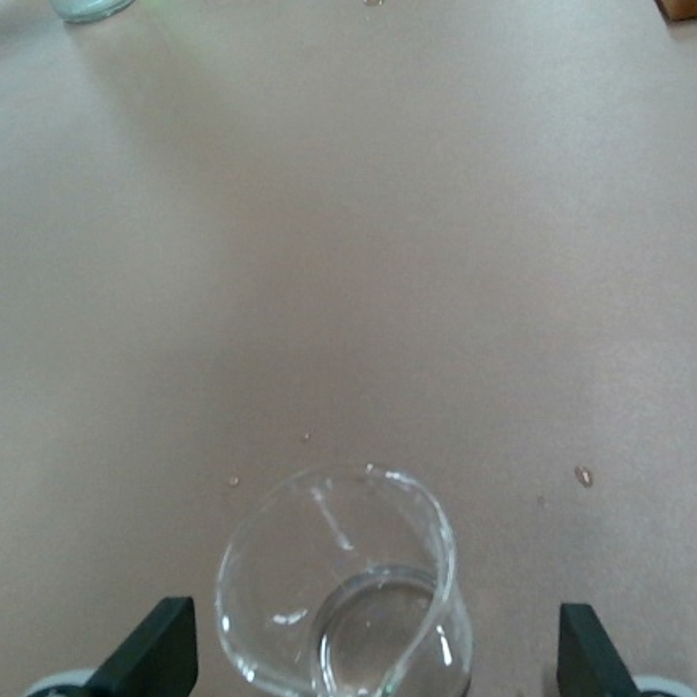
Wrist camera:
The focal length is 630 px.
does the cup at (343,604) fall within 4 cm of gripper tips
Answer yes or no. yes
